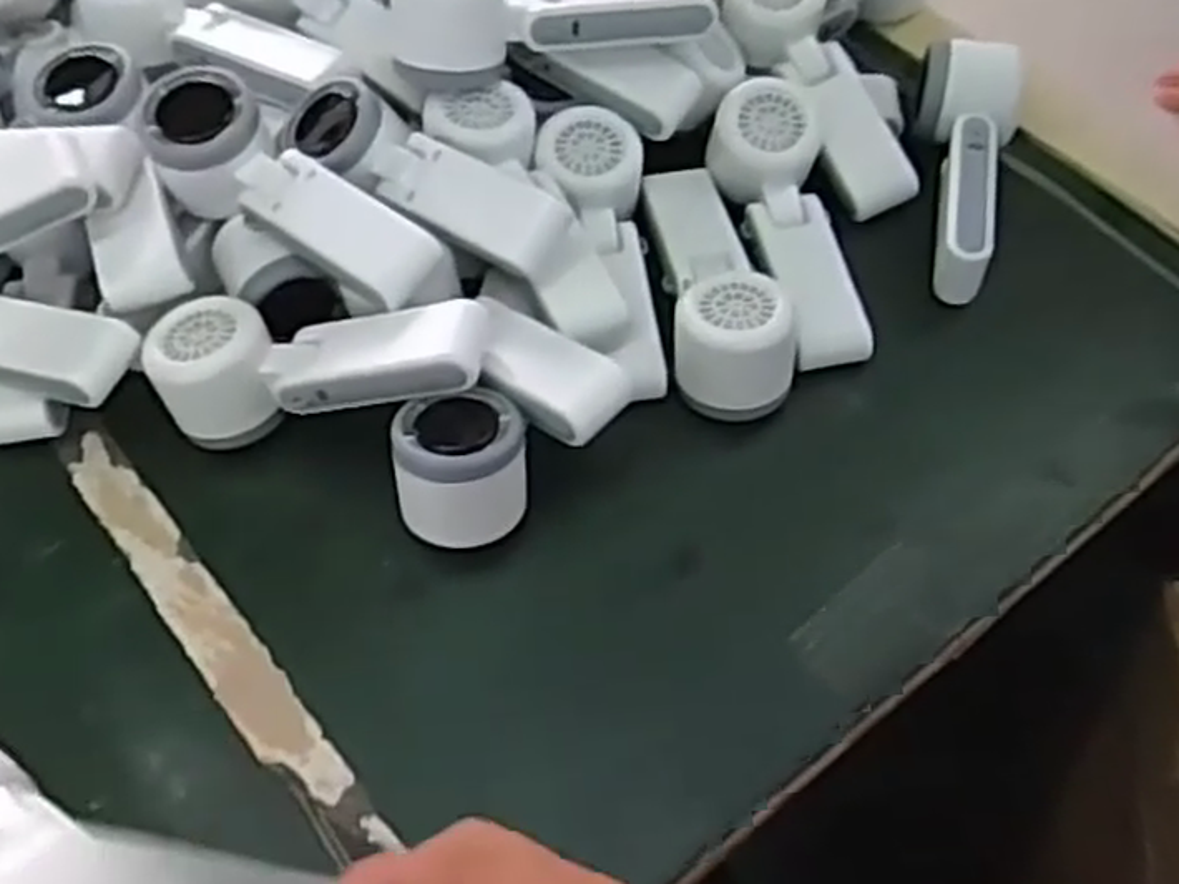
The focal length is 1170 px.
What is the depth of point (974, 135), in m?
0.608
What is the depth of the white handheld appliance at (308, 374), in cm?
55.5
